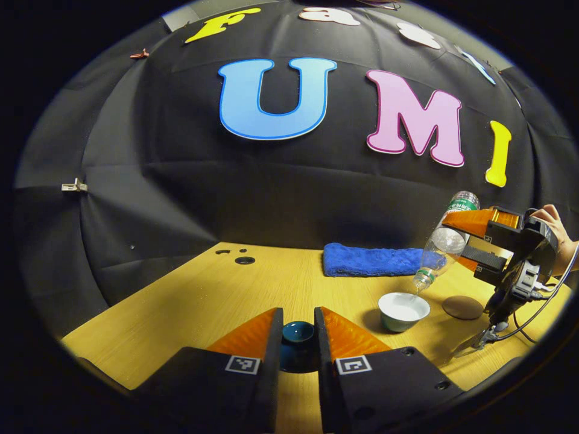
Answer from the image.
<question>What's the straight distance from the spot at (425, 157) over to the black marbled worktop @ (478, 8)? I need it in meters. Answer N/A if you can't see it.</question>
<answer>N/A</answer>
<question>Point to the worktop, then give the depth in meters. Answer N/A if you can't see it.</question>
<answer>(222, 301), 0.286 metres</answer>
<question>Is distance camera to the spot at (341, 184) smaller than 0.3 metres? Write 1 for yes and 0 for no.</question>
<answer>0</answer>
<question>how far away is the spot at (265, 87) from the camera in this shot
I need it in meters.</question>
<answer>0.386 metres</answer>
